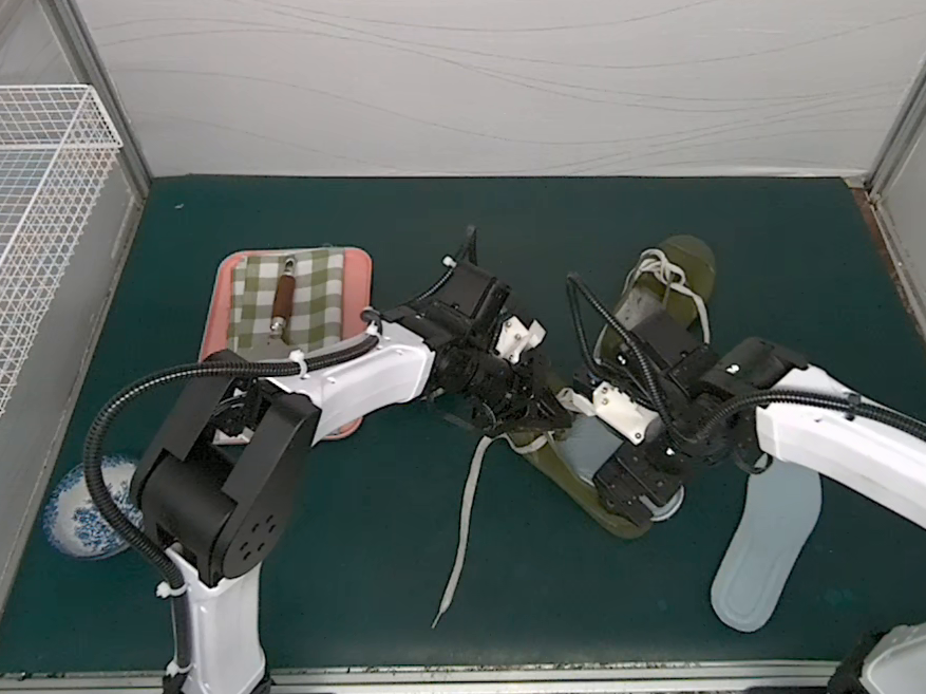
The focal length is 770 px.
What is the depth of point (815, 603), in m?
0.833
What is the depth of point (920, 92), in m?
1.124
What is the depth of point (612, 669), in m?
0.820
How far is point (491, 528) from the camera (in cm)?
88.6
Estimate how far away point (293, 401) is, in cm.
51.8
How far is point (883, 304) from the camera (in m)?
1.098
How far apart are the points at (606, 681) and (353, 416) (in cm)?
42.4
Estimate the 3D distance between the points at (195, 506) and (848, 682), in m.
0.566
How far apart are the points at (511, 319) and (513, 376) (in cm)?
8.8
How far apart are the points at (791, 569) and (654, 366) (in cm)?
35.0
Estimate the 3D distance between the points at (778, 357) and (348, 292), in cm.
64.8
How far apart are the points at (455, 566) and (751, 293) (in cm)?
53.4
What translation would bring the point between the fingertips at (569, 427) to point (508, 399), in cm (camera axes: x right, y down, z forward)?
-7.2, -4.4, -6.8
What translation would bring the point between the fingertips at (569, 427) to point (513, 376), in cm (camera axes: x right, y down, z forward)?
-6.6, -6.7, -6.0
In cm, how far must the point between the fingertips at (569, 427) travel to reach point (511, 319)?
13.9
